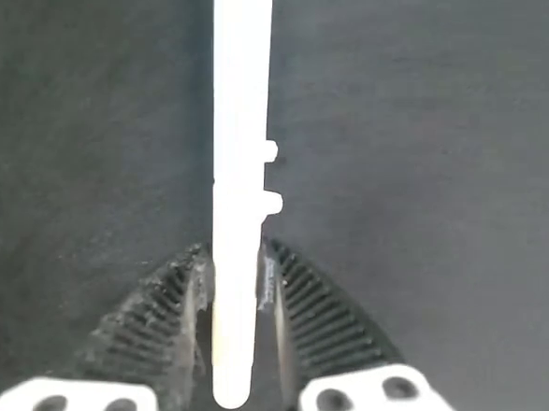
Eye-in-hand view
Along the camera's viewing axis, the white pen at (242,118) is ten centimetres out.
The camera sees the point at (505,129) at a depth of fourteen centimetres.
The point at (366,184) lies at roughly fourteen centimetres from the camera.
The picture puts the point at (303,369) at a depth of nine centimetres.
The distance separating the white pen at (242,118) and the point at (345,2) is roughly five centimetres.
The point at (345,2) lies at roughly twelve centimetres from the camera.
Between the point at (458,239) and the point at (245,93), the one lying at greater depth is the point at (458,239).
